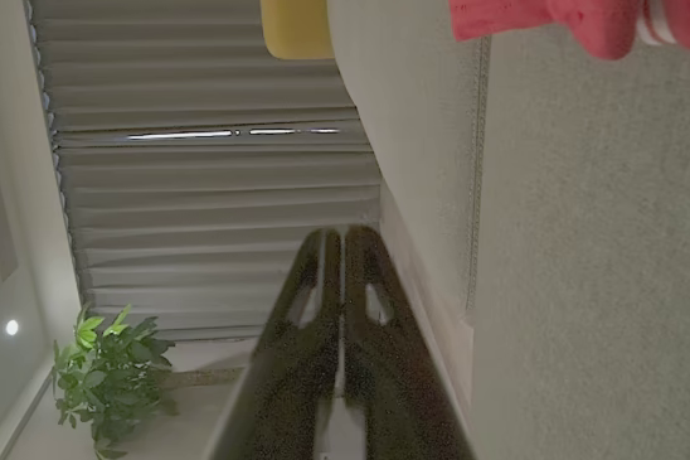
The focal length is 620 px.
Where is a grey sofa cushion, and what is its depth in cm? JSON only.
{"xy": [416, 73], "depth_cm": 67.7}
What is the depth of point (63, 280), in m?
4.061
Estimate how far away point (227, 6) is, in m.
3.522
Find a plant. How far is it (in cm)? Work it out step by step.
Position in the image: (113, 366)
Endpoints: (60, 420), (159, 339)
Size in the image = sqrt((159 - 60)**2 + (420 - 339)**2) = 128 px
Actual size ~ 69.0 cm
Depth = focal length * actual size / size in the image = 620 * 69.0 / 128 = 334.2 cm
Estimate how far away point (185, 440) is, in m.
3.433
